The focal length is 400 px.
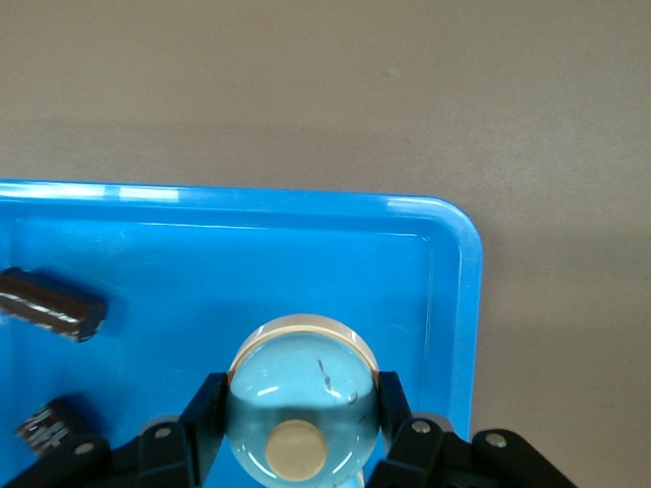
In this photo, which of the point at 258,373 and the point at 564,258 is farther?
the point at 564,258

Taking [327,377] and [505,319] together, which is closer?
[327,377]

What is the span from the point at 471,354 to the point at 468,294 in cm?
3.7

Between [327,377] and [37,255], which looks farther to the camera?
[37,255]

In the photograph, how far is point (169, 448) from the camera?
0.342 ft

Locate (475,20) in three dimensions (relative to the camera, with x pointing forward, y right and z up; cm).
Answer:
(25.3, 9.6, 14.6)

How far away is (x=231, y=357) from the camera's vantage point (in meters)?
0.271

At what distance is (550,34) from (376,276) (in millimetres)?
194

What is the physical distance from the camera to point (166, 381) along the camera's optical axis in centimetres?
27.3

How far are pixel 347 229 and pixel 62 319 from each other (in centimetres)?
18.5

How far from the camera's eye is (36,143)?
0.263m

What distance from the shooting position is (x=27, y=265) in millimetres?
266

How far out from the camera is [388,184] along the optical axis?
0.263 metres

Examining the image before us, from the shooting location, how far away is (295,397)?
0.129 metres

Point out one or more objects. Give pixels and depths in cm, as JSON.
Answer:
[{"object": "blue bell", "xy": [302, 408], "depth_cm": 12.8}]

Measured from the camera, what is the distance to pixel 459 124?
25.9 centimetres

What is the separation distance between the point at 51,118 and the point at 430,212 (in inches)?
10.10

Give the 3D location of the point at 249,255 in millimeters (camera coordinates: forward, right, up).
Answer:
(264, -52, -7)
